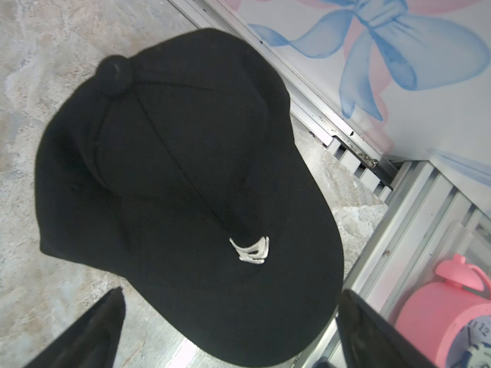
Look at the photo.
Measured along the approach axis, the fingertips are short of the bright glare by 5.4 cm.
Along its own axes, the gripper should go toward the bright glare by 4.4 cm left and 13.9 cm down.
